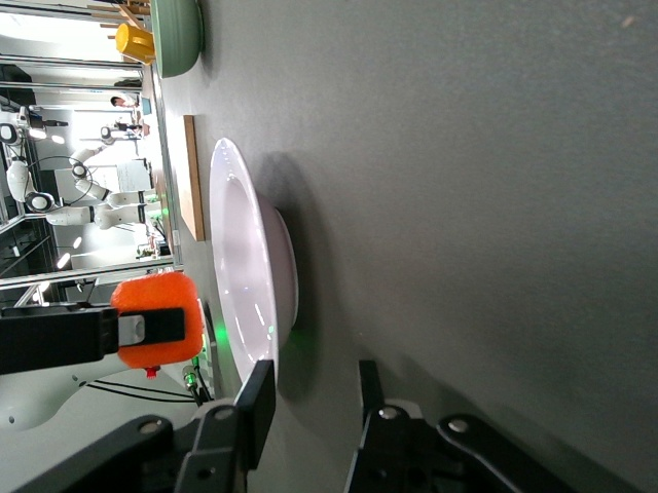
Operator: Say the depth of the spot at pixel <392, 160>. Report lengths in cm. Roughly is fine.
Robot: 17cm.
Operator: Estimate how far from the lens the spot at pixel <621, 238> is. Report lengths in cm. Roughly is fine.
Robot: The depth is 9cm.
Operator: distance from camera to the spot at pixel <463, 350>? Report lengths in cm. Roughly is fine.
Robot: Around 14cm.
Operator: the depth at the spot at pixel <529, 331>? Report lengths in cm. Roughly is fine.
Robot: It's 11cm away.
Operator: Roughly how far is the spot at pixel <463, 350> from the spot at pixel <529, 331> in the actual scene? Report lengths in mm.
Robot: Just about 32mm.
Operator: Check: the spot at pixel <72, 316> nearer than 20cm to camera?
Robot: No
